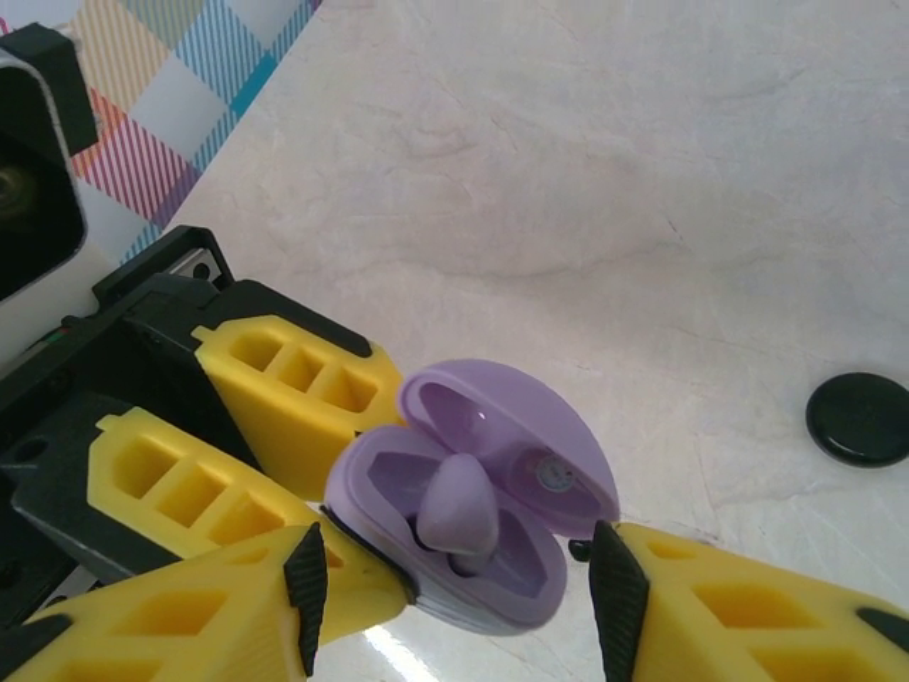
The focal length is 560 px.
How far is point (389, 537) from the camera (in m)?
0.096
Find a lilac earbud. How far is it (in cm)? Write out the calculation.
Location: (459, 507)
Endpoints: (441, 550), (487, 476)
Apparent size = √((487 - 441)² + (550 - 476)²) = 87 px
Real size ≈ 1.5 cm
Distance from the camera = focal length · real size / apparent size = 560 · 1.5 / 87 = 9.7 cm
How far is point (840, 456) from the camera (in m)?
0.283
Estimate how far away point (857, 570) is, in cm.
27.5
